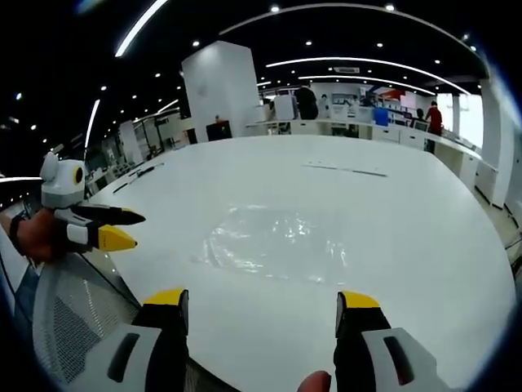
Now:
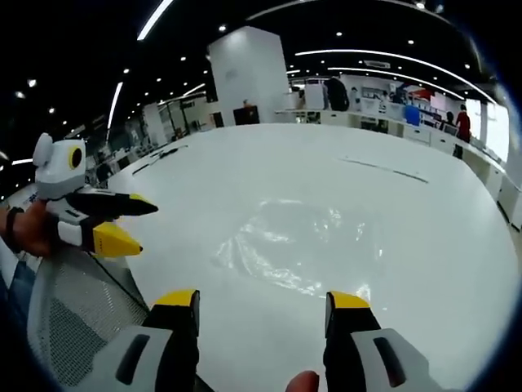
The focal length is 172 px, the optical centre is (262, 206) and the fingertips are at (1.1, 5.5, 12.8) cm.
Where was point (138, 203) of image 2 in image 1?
[129, 214]
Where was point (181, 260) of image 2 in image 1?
[165, 260]
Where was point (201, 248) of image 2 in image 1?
[181, 249]
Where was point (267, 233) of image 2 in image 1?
[236, 233]
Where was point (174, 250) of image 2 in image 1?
[158, 253]
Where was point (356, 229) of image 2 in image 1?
[322, 227]
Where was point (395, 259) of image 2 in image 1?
[362, 251]
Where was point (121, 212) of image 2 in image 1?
[115, 222]
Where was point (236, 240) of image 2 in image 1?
[209, 240]
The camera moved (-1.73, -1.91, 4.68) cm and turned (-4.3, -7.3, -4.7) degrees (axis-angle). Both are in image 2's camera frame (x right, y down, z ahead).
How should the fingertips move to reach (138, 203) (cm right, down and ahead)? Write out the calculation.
Same point in image 1: (129, 214)
Lens distortion: too large to triangulate
Depth by eye: about 19.6 cm
Right of the camera: about -17.4 cm
Down from the camera: about -0.3 cm
Offset = (right, down, depth) - fingertips = (-17.4, -0.3, 19.6) - (1.1, 5.5, 12.8) = (-18.5, -5.8, 6.8) cm
Is that point where the fingertips would close? no
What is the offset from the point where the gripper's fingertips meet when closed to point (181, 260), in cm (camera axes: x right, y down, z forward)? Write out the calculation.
Same point in image 1: (165, 260)
Lens distortion: too large to triangulate
Depth by eye: about 24.1 cm
Right of the camera: about -12.7 cm
Down from the camera: about 8.5 cm
Offset = (right, down, depth) - fingertips = (-12.7, 8.5, 24.1) - (1.1, 5.5, 12.8) = (-13.8, 3.0, 11.3) cm
Is that point where the fingertips would close? no
